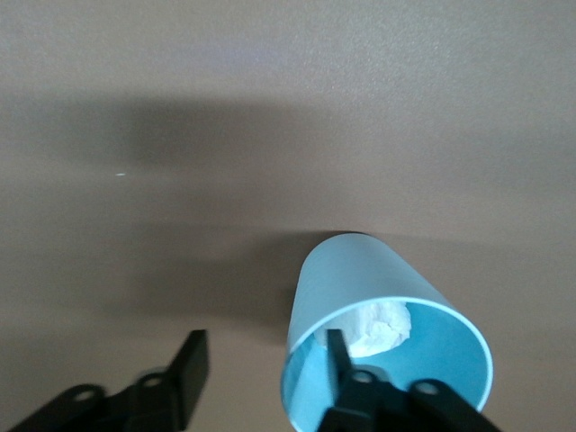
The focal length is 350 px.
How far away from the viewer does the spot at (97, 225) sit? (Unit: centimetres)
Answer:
19.3cm, roughly.
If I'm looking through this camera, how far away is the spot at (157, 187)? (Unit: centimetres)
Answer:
Looks like 18.5cm.
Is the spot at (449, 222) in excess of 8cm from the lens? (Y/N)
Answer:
Y.
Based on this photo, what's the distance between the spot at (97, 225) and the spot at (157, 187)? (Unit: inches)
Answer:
About 1.7in.
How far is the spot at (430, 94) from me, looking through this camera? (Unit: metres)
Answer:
Around 0.169m.
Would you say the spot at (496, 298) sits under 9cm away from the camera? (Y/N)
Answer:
N.
